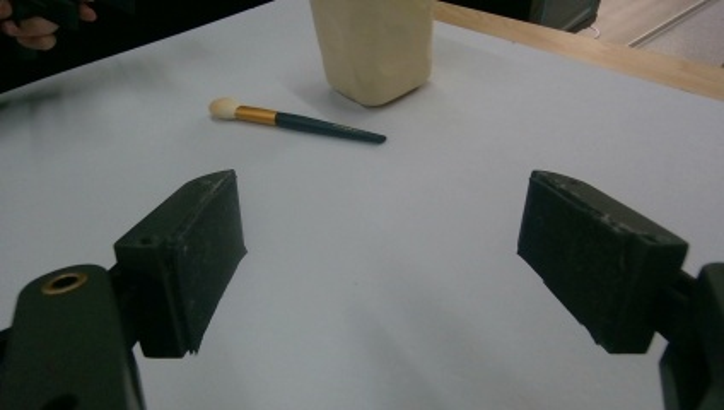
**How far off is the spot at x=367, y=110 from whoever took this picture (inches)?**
approx. 13.1 in

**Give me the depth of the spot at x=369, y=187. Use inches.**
approx. 10.3 in

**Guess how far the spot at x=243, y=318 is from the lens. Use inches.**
approx. 7.8 in

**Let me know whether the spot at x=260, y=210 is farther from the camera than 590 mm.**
no

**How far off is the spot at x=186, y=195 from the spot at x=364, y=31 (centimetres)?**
approx. 23.8 cm

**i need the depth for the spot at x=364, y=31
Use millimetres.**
approx. 282 mm

